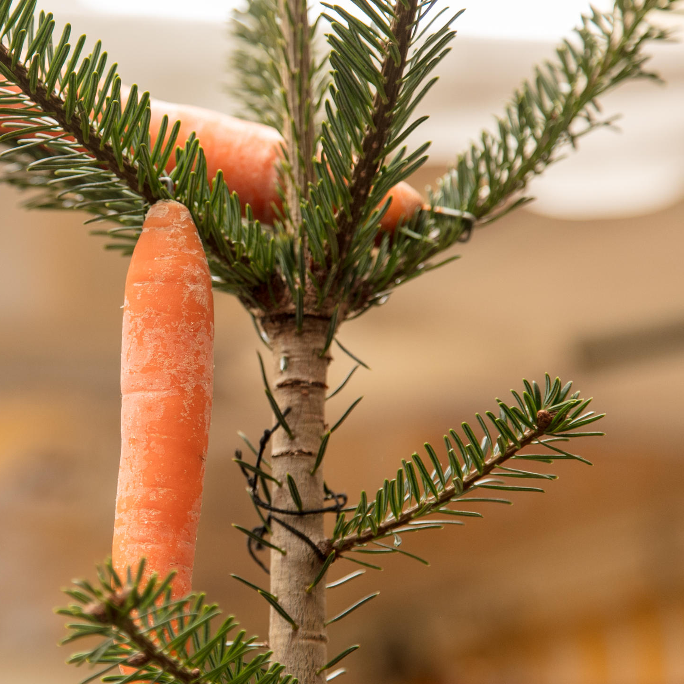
longest dimension the small green sprig near (468,470)
(Unit: cm) A rough figure will do. Leave out the unit.
10
How far back from the lens is the small green sprig near (468,470) (cm)? A rough figure will do. Leave out the unit.
47
The carrot near (208,127) is how far from the camera (cm)? A rough figure will do. Leave out the unit.
52
